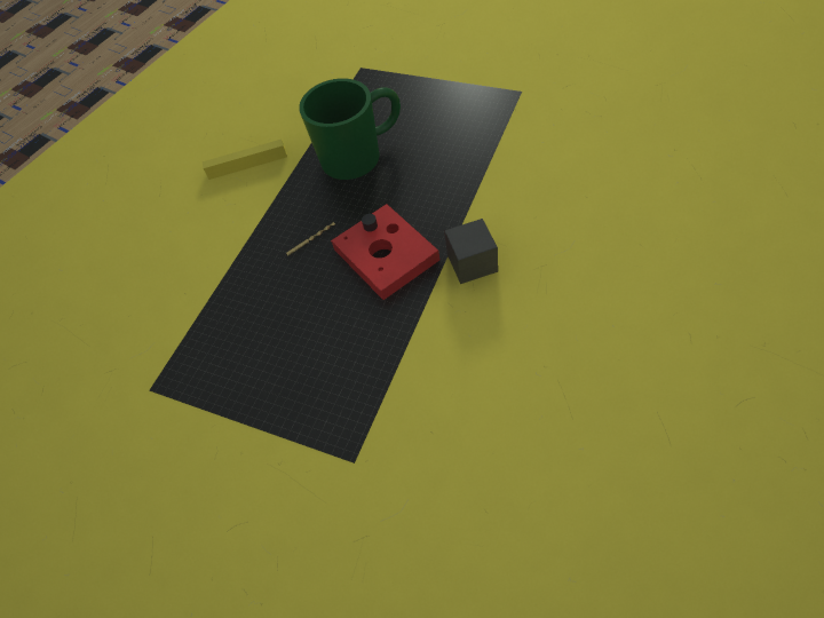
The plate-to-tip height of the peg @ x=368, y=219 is 11 mm.
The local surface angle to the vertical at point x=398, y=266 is 90°.
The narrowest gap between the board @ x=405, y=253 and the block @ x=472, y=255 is 9 mm.
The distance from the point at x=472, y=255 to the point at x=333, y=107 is 262 mm.
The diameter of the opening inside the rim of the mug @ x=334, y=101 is 68 mm.
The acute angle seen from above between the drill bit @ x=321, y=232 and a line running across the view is 38°.
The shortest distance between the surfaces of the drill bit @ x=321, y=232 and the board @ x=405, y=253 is 27 mm.
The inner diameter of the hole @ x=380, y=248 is 24 mm.
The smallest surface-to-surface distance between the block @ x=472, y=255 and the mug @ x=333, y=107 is 152 mm.
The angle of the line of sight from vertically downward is 34°.
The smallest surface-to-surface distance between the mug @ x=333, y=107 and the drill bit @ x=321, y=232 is 65 mm.
